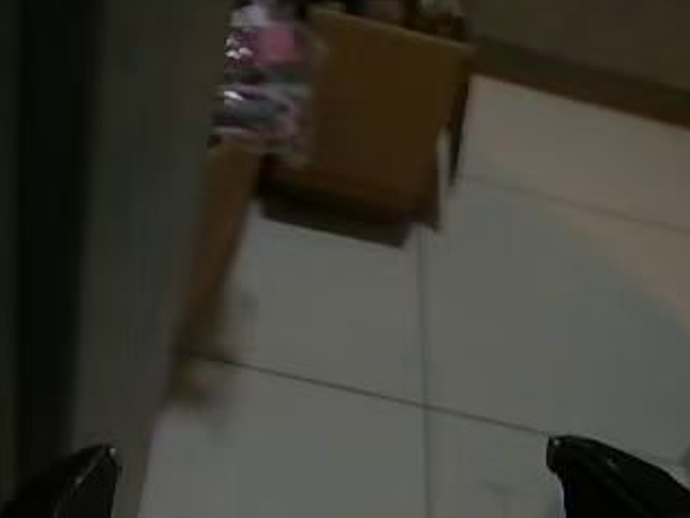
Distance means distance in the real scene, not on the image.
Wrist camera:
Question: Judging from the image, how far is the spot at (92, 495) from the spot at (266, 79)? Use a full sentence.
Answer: A straight line from the spot at (92, 495) to the spot at (266, 79) would be 89.1 centimeters long.

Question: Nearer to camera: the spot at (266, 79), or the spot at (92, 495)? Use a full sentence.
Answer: The nearer to the camera, of the spot at (266, 79) and the spot at (92, 495), is the spot at (92, 495).

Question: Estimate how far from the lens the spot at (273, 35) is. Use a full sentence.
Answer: Along the camera's viewing axis, the spot at (273, 35) is 98.9 centimeters out.

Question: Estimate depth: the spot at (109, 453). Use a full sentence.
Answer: The spot at (109, 453) appears at a camera distance of 11.0 centimeters.

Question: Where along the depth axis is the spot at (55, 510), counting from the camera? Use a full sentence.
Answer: The camera's distance to the spot at (55, 510) comes out to 8.7 centimeters.

